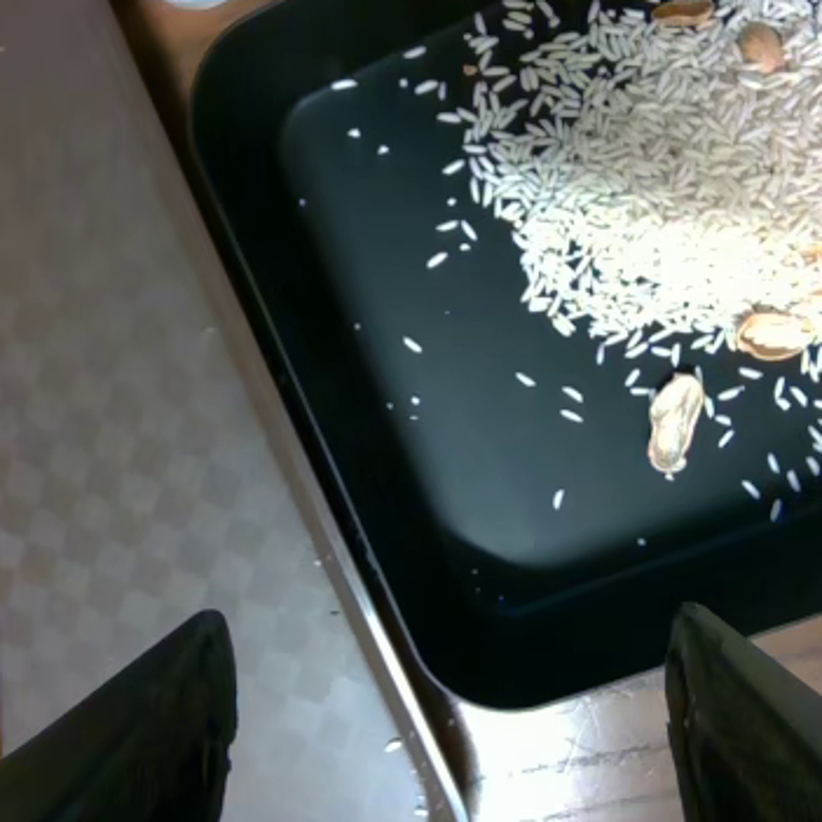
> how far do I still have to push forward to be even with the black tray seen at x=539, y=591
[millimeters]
114 millimeters.
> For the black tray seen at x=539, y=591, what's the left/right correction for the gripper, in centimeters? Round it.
3 centimeters right.
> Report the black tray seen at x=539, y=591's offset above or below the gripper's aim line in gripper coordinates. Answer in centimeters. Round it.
8 centimeters down.
